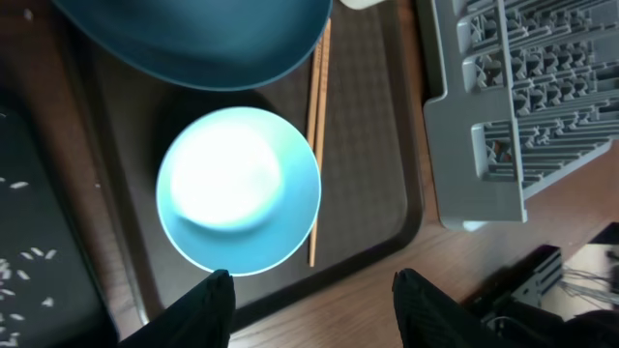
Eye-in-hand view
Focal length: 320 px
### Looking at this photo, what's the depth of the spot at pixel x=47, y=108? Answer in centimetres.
20.0 centimetres.

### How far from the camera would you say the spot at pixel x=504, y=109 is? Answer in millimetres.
307 millimetres.

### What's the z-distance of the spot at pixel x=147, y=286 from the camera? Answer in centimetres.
23.2 centimetres.

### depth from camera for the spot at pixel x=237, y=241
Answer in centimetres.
25.2 centimetres.

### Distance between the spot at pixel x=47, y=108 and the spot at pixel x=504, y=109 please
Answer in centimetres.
37.6 centimetres.

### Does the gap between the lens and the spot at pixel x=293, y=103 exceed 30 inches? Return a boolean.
False

